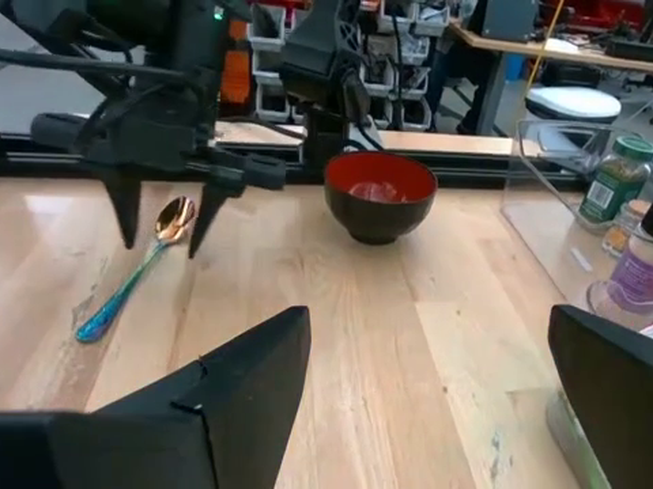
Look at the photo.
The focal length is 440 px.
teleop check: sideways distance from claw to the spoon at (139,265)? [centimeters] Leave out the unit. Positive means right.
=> -22.7
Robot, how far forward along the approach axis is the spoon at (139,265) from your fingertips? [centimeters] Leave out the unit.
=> 25.6
